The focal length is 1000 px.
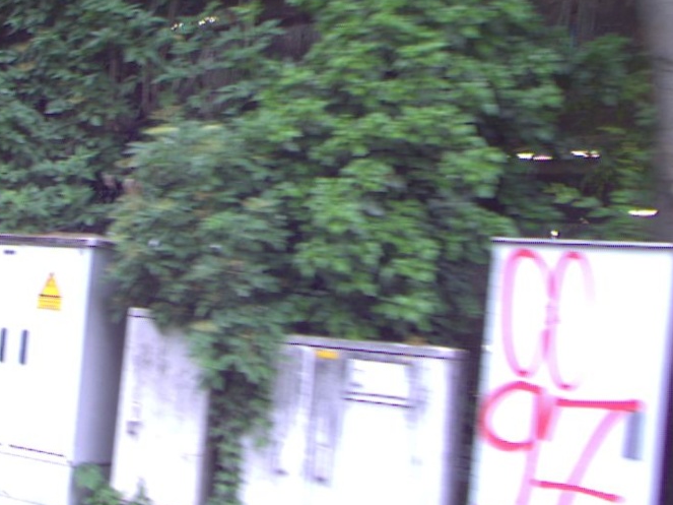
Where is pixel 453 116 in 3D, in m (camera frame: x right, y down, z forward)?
(0.55, -0.64, 5.23)

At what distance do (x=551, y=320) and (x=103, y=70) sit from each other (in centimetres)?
361

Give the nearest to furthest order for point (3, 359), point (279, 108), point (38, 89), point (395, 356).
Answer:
point (395, 356), point (279, 108), point (3, 359), point (38, 89)

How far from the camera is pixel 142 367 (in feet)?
18.8

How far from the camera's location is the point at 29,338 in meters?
6.05

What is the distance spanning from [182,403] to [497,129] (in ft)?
7.96

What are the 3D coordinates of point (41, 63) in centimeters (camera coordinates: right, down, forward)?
(-206, -127, 685)

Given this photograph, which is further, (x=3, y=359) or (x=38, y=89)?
(x=38, y=89)

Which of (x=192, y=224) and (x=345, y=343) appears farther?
(x=192, y=224)

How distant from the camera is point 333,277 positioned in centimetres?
521

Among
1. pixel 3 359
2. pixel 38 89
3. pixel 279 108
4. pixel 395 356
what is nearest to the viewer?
pixel 395 356

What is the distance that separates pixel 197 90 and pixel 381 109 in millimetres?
1441

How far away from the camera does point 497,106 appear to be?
5618 mm

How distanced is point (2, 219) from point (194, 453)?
2.10 m

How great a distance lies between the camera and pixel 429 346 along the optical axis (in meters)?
5.10

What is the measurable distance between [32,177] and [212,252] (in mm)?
1994

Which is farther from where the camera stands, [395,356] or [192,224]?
[192,224]

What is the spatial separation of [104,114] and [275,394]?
98.0 inches

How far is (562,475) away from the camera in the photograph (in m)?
4.84

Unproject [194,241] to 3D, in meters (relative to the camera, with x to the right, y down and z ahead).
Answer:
(-0.80, -0.06, 5.58)

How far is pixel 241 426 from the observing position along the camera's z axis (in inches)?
213

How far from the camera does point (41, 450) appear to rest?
596 centimetres

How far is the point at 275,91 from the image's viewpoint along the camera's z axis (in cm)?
686
